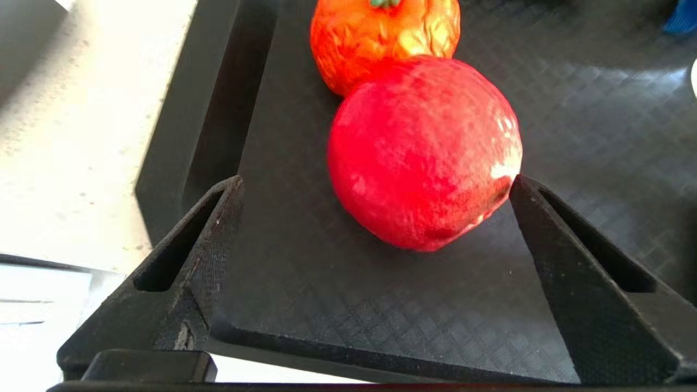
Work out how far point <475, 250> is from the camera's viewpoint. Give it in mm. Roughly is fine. 194
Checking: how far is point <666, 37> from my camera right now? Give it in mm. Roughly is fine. 219
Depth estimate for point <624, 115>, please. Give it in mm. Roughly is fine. 208
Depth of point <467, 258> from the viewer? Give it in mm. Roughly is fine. 193
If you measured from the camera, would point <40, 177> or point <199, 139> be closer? point <199, 139>
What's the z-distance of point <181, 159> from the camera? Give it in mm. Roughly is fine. 190
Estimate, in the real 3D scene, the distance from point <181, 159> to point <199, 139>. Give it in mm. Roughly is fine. 15
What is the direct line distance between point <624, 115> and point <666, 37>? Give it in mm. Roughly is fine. 60
